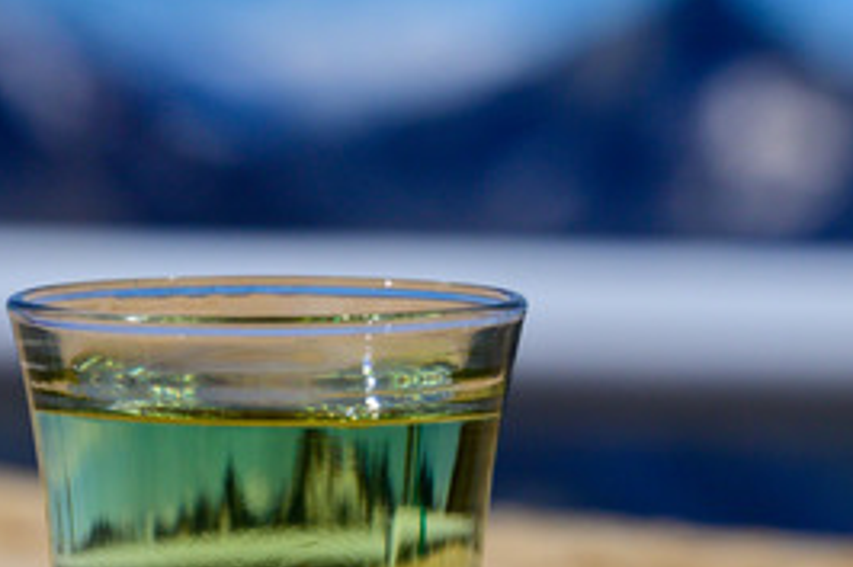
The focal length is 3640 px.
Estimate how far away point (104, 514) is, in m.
0.314
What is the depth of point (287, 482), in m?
0.306
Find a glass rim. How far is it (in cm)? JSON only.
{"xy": [283, 289], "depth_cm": 32.2}
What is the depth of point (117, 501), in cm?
31.3
